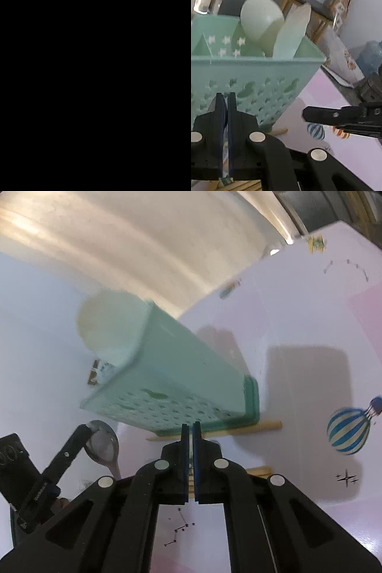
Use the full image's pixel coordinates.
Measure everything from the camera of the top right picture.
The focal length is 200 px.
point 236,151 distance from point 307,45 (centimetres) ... 17.3
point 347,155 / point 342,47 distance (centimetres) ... 163.1
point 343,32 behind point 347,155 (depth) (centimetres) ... 180.7
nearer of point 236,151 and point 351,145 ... point 236,151
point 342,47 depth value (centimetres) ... 182.8
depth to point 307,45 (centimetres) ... 22.8
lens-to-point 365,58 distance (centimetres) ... 192.7
